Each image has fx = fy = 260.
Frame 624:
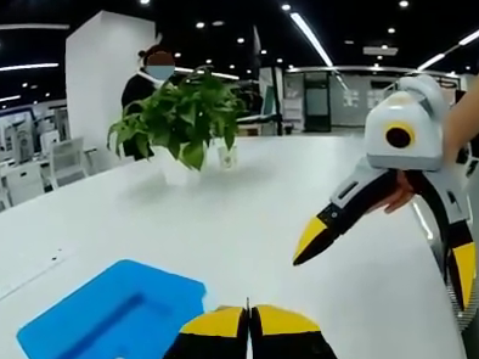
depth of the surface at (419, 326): 0.178 meters
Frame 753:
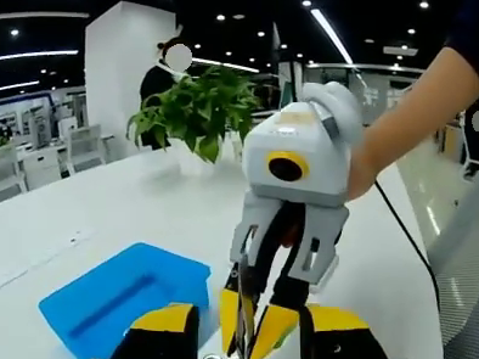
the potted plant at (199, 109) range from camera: 0.638 meters
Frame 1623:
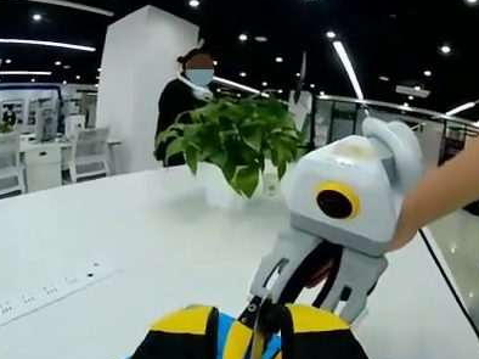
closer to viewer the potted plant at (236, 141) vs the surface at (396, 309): the surface at (396, 309)
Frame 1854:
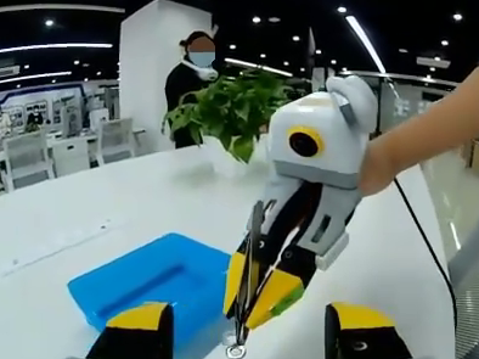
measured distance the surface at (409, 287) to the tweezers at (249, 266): 0.253 meters
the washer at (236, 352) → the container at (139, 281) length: 0.154 meters
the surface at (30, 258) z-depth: 0.321 meters
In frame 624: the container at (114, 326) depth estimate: 0.221 meters
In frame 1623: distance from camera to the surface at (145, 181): 0.961 meters
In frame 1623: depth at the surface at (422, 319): 0.265 meters
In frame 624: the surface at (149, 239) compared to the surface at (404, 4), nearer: the surface at (149, 239)
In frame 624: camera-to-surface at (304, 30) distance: 4.099 meters
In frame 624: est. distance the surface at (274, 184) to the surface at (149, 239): 0.376 meters
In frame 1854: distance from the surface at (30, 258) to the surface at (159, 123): 2.814 meters
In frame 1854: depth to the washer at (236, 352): 0.203 meters
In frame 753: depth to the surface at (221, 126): 0.692 meters
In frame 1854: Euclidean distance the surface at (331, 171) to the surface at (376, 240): 0.294 meters
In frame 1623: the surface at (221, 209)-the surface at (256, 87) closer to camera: the surface at (221, 209)
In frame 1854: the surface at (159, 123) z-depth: 2.950 meters
